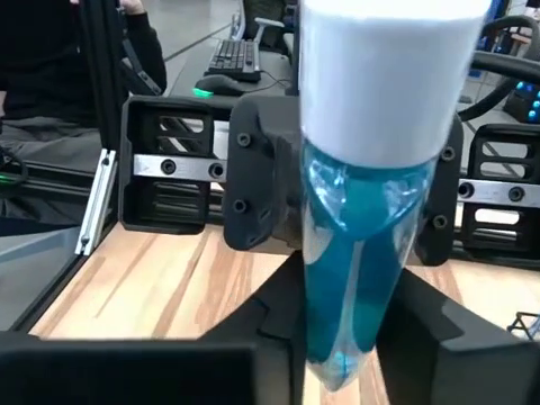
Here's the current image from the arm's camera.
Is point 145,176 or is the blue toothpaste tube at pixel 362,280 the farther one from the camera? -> Point 145,176.
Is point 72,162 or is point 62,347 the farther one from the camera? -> Point 72,162.
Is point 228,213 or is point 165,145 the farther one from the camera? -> Point 165,145.
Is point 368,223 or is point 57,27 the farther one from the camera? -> Point 57,27.
